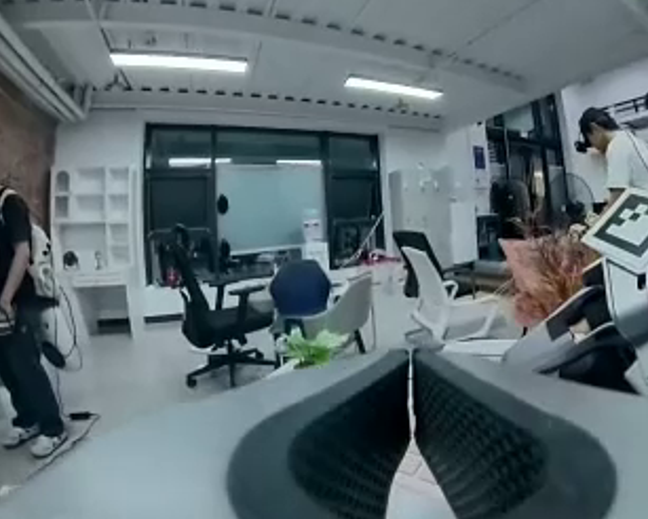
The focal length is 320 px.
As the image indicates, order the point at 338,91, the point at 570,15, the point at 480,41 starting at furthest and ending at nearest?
the point at 338,91
the point at 480,41
the point at 570,15

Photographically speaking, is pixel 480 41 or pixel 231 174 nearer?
pixel 480 41

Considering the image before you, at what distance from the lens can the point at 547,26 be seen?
199.1 cm

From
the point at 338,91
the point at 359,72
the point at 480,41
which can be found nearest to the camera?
the point at 480,41

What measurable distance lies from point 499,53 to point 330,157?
2727 millimetres

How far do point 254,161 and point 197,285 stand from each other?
103.15 inches

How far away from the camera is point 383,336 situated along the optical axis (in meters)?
2.890

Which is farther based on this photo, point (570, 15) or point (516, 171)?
point (516, 171)

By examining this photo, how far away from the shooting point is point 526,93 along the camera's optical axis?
3262 millimetres

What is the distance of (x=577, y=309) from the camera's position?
18.5 centimetres

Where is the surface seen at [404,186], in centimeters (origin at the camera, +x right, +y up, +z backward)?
(113.1, 103.5, -437.5)

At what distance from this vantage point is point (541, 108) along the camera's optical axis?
13.260 ft

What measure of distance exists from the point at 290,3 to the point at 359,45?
770mm

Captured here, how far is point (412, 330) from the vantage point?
296.1cm

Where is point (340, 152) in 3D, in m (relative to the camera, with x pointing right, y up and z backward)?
(0.215, 1.581, -4.592)

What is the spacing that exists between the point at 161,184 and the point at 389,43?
3.306 meters

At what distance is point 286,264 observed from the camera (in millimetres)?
2455

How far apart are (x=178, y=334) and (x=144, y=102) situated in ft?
9.065

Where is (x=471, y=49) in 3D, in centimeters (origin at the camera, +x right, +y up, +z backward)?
(148.7, 220.5, -262.6)

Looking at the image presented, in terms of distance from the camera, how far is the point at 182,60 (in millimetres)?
2344

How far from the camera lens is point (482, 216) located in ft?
15.922

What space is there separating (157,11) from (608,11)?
392.1cm

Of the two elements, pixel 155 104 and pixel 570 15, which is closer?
pixel 570 15
